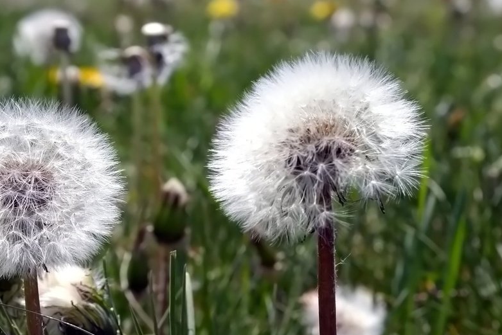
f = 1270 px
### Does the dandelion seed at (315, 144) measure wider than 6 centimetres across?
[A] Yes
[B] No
[B] No

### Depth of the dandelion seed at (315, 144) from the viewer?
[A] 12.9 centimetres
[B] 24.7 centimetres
[B] 24.7 centimetres

